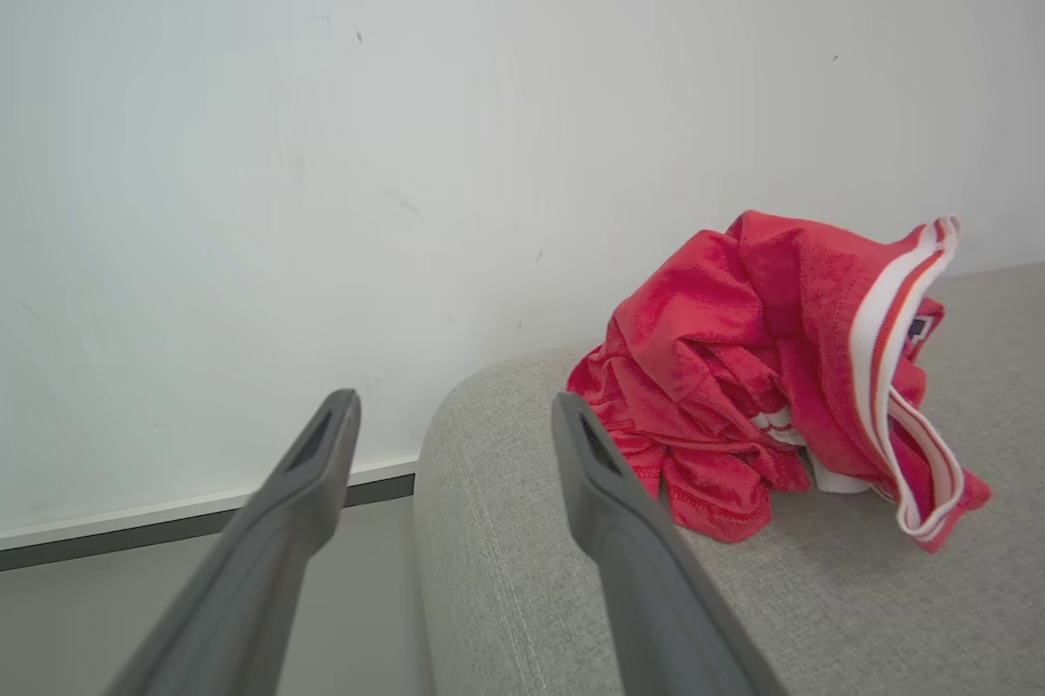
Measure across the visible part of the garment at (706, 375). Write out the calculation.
Actual span: about 17.3 cm
Edge pixels: (574, 370), (924, 384)
Span in the image = sqrt((924 - 574)^2 + (384 - 370)^2) = 350 px
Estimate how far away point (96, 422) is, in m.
0.596
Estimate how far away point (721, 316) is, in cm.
20.6
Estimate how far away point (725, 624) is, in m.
0.059
